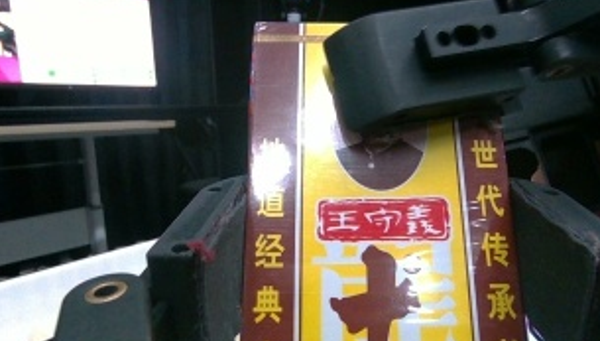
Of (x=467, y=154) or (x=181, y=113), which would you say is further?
(x=181, y=113)

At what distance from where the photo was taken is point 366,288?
0.078 metres

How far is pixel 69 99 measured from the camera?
1842mm

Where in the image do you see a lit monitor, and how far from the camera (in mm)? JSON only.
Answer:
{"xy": [48, 22], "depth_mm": 1572}

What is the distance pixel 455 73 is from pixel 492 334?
0.054m

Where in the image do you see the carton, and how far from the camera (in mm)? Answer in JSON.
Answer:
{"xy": [378, 255], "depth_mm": 80}

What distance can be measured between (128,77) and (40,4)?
359 mm

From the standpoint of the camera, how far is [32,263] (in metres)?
2.030

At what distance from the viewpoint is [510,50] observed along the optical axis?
0.088 meters

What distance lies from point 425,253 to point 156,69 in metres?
1.931

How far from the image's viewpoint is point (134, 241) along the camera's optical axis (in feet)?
8.109

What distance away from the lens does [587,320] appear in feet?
0.199

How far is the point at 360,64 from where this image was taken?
9.2 cm

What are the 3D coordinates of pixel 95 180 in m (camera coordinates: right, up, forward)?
(-0.782, -0.041, 1.719)

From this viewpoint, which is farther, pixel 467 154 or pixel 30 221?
pixel 30 221

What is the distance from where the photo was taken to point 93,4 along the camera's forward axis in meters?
1.662

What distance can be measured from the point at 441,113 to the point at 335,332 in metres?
0.048

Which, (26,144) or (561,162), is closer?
(561,162)

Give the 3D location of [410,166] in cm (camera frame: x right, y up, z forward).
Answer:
(2.3, 0.1, 8.6)
